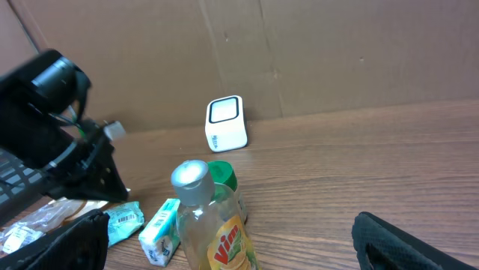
Along the approach direction, how far must the gripper still advance to reach the bottle located at (x=217, y=244)?
a: 36 mm
b: 70 mm
-> b
Could you tell me how far to the left or right the crinkled teal foil packet is from the fingers?
a: right: 177 mm
b: left: 177 mm
-> b
My fingers vs the bottle located at (x=217, y=244): how far apart, left to right?
-> Left: 17 mm.
What is the depth gap between the gripper fingertips and the crinkled teal foil packet, along the approach direction only?
a: 221 mm
b: 111 mm
c: 56 mm
-> a
